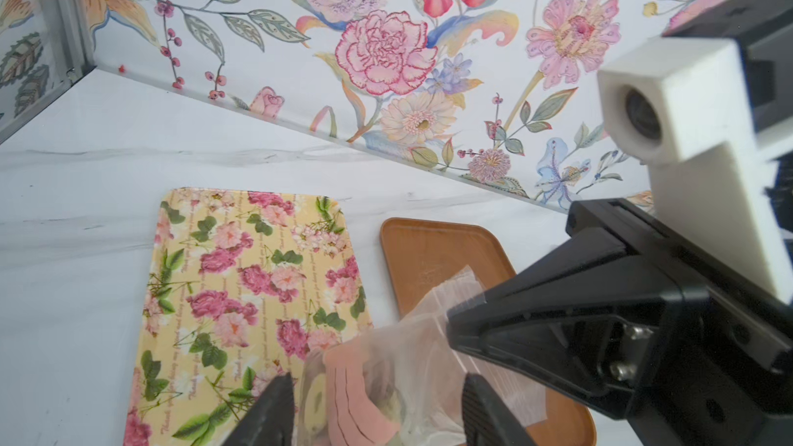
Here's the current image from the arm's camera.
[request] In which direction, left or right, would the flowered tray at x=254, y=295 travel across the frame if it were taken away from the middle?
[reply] left
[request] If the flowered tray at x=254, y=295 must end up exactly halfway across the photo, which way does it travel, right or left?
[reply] right
